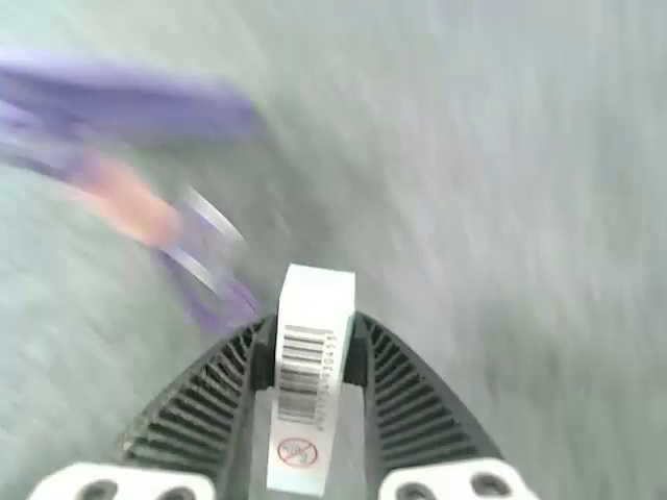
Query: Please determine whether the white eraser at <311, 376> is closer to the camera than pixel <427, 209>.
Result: yes
